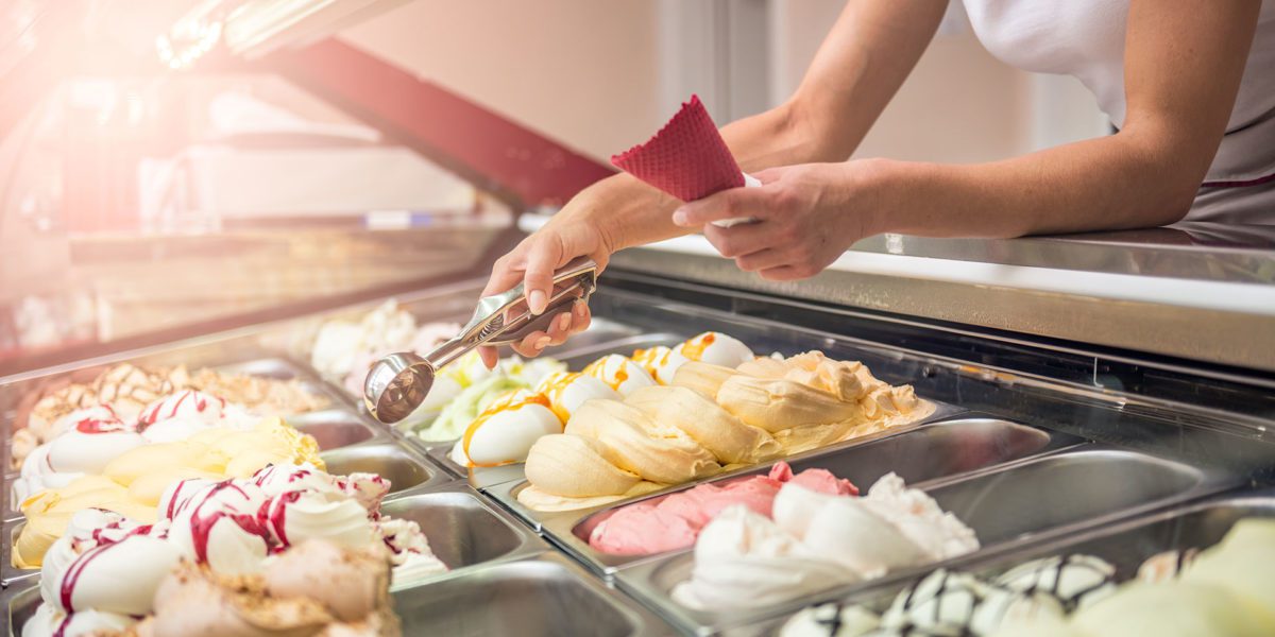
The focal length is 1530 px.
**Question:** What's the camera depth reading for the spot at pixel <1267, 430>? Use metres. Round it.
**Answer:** around 0.85 meters

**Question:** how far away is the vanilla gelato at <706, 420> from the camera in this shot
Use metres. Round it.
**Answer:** around 0.96 meters

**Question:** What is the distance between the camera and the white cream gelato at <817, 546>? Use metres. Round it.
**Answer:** around 0.77 meters

